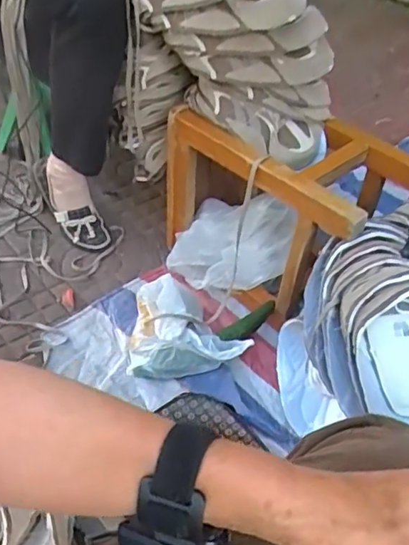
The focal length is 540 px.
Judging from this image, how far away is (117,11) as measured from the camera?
2.793 ft

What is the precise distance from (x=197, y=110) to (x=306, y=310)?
366 mm

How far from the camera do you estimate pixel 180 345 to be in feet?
2.946

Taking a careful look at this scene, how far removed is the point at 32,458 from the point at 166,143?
0.776 meters

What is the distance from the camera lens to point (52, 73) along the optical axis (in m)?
0.955

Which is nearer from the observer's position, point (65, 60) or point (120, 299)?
point (65, 60)

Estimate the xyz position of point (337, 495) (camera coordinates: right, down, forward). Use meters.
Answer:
(0.061, 0.103, 0.243)

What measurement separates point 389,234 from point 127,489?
0.624 metres

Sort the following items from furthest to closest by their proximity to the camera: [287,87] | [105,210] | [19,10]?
[105,210] > [19,10] > [287,87]

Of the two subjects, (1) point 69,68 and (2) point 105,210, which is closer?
(1) point 69,68

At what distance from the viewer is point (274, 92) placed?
852 millimetres

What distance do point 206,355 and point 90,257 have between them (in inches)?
14.11

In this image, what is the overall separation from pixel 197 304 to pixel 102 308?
178 millimetres

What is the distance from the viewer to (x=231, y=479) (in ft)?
0.830

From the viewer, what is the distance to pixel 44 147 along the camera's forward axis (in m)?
1.103

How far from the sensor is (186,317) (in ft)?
3.051

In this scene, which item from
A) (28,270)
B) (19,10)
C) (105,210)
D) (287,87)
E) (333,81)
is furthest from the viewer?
(333,81)

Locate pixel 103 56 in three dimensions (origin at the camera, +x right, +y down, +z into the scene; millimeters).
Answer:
(-163, -350, 916)

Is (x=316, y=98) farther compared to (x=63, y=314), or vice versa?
(x=63, y=314)

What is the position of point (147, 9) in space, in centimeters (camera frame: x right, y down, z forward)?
(-7.8, -35.9, 77.3)

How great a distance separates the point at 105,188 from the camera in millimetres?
1261

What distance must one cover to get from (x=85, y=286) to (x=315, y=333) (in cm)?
50.4

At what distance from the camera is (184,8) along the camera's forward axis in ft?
2.500
